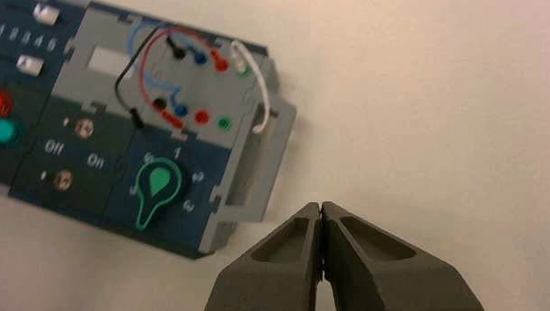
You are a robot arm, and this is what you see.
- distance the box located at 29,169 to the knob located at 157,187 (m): 0.14
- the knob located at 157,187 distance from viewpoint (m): 0.35
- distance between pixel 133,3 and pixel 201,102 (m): 0.22
